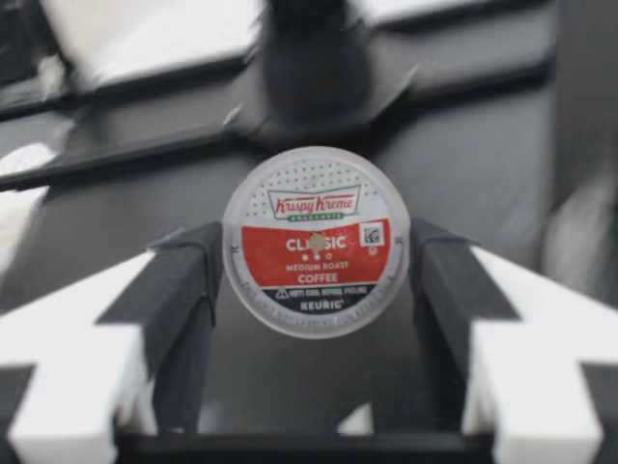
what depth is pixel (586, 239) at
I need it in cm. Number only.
44.0
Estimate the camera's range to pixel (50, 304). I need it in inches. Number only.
3.1
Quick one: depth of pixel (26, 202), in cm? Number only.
66.6
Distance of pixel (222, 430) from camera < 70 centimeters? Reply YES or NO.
YES
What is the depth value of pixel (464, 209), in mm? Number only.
524
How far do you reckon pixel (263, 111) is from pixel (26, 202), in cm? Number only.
27.5
